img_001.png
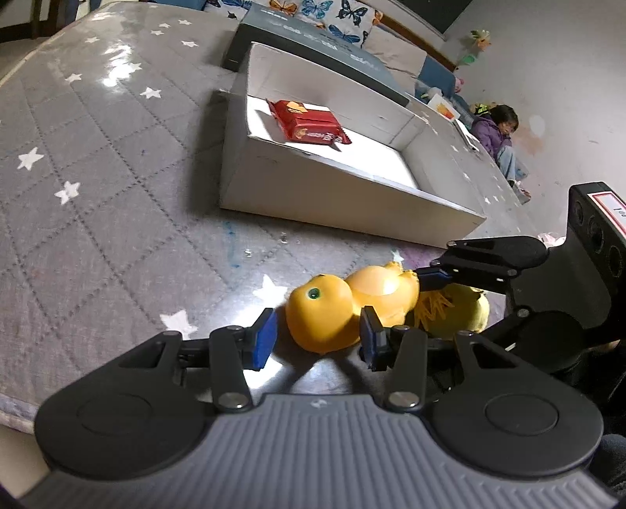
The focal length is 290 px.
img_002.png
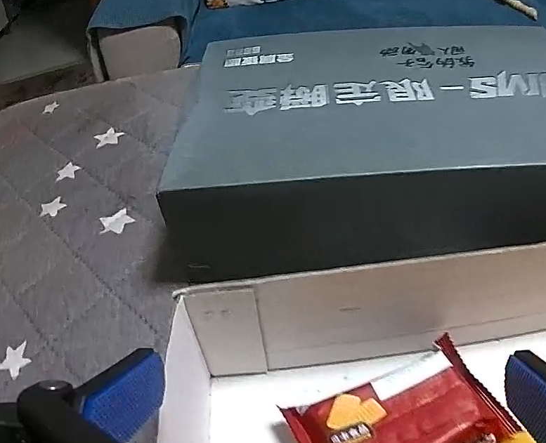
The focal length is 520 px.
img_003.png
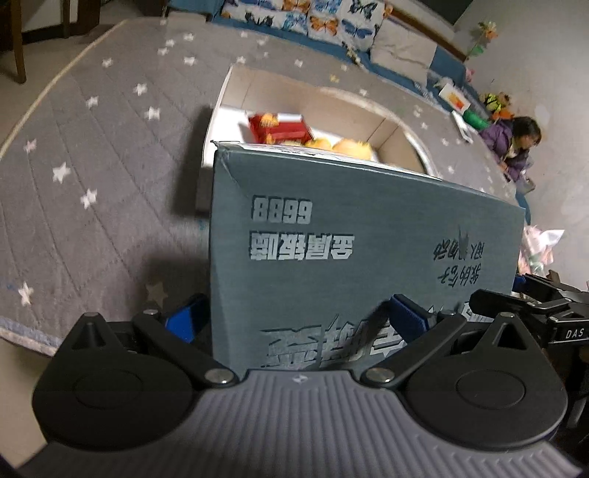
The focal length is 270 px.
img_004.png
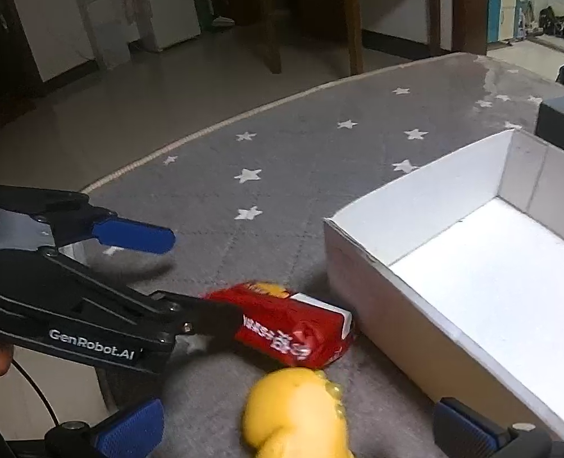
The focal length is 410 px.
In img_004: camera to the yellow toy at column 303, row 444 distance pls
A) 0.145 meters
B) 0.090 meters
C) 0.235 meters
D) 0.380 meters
A) 0.145 meters
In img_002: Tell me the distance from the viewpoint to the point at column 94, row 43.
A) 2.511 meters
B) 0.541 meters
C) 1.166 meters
C) 1.166 meters
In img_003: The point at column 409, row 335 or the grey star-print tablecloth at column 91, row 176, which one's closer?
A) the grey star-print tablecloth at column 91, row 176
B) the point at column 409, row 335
B) the point at column 409, row 335
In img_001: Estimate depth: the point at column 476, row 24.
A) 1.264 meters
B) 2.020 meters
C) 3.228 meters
B) 2.020 meters
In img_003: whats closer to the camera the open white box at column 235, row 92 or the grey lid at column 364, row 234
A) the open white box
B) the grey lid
B) the grey lid
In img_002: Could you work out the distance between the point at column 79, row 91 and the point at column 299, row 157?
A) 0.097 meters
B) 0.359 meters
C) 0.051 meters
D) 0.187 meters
B) 0.359 meters
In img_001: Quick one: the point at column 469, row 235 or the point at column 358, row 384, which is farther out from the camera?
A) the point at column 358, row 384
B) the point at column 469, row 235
B) the point at column 469, row 235
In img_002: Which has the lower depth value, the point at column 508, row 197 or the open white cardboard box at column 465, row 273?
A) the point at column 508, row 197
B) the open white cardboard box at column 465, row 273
B) the open white cardboard box at column 465, row 273
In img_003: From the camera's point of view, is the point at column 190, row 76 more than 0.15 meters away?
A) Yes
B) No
A) Yes
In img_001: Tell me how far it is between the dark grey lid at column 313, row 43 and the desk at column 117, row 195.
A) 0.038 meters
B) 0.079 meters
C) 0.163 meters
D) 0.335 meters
D) 0.335 meters
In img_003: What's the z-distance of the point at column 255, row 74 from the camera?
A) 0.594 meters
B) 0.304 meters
B) 0.304 meters
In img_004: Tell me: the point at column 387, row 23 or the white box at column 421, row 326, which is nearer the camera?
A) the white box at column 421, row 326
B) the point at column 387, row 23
A) the white box at column 421, row 326
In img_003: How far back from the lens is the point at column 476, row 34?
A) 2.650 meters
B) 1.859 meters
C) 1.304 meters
B) 1.859 meters
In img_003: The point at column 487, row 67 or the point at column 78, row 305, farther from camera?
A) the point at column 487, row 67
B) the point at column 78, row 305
A) the point at column 487, row 67
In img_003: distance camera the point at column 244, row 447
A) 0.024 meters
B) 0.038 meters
B) 0.038 meters
